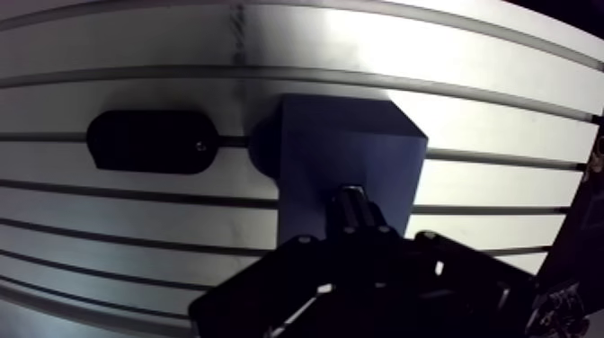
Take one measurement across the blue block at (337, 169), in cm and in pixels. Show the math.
Actual size ≈ 7.3 cm
Edge pixels: (281, 168), (420, 172)
Apparent size = √((420 − 281)² + (172 − 168)²) = 139 px
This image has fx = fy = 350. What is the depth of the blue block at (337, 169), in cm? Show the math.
Distance = focal length × actual size ÷ apparent size = 350 × 7.3 ÷ 139 = 18.4 cm
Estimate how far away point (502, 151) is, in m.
0.241
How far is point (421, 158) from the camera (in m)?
0.169
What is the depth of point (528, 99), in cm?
22.8
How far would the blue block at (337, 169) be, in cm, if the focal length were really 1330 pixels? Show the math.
Distance = focal length × actual size ÷ apparent size = 1330 × 7.3 ÷ 139 = 69.8 cm
